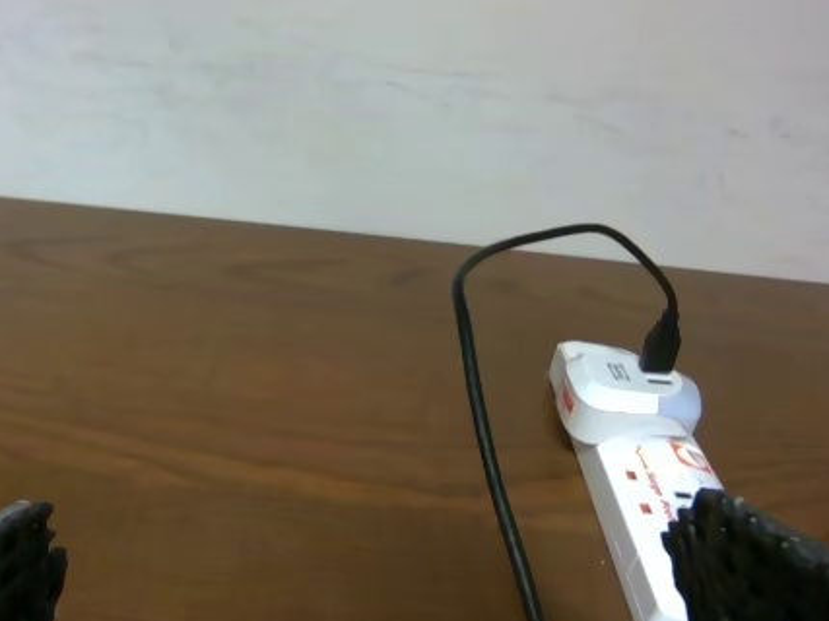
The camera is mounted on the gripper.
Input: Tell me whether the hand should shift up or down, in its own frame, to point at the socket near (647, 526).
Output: Down.
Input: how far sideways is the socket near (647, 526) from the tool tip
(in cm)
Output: Right 13.7 centimetres.
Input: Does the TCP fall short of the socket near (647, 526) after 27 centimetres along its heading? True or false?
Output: False.
